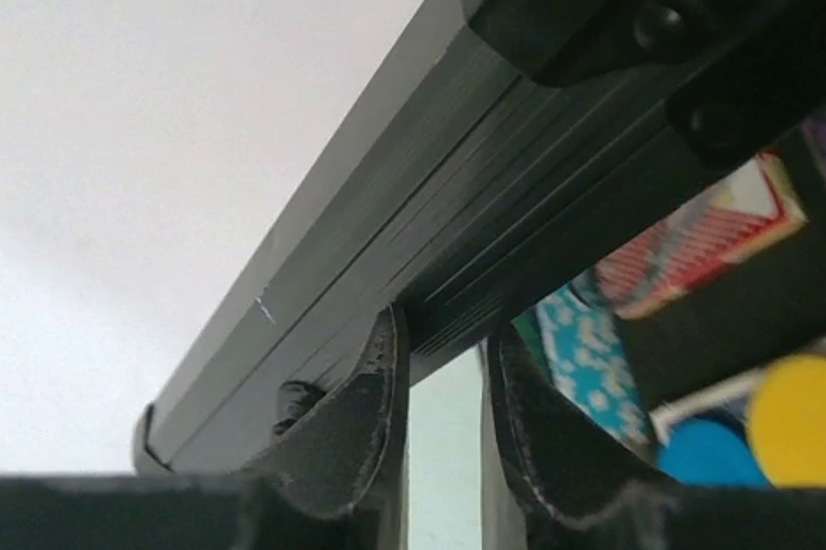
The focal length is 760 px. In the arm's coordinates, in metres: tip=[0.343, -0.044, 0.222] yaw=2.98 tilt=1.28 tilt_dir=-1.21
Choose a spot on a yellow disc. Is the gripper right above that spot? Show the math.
Yellow disc: pixel (825, 431)
Going straight down, the gripper lands at: (451, 336)
Gap right in the picture: about -0.020 m (as if seen from straight overhead; perspective puts the point's pixel right of the landing spot)
Gap up in the picture: about -0.033 m
Picture right, in the arm's axes = (cos(yaw), sin(yaw)) = (cos(2.98), sin(2.98)) = (-0.987, 0.161)
Picture up, in the arm's axes = (-sin(yaw), cos(yaw)) = (-0.161, -0.987)
Move = gap right * picture right + gap up * picture up = -0.020 * (-0.987, 0.161) + (-0.033) * (-0.161, -0.987) = (0.025, 0.029) m
New position = tip + move = (0.343, -0.044) + (0.025, 0.029) = (0.368, -0.015) m
Distance to move = sqrt(0.025^2 + 0.029^2) = 0.038 m
Lined up (within 0.02 m)? 0.038 >= 0.02, so no
